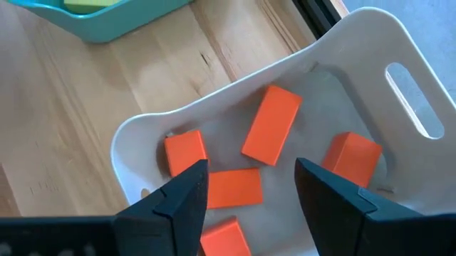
1. Which way is the orange-red bar seen at x=276, y=114 from the gripper, left or right?
1: right
2: left
1
2. Measure how far the white bin seen at x=338, y=67 is from the gripper's fingertips.
1: 25.0 centimeters
2: 5.7 centimeters
3: 15.3 centimeters
4: 9.3 centimeters
3
3. Could you estimate how far the orange-red bar seen at x=276, y=114 is from the camera?
1: 18.5 centimeters
2: 8.6 centimeters
1
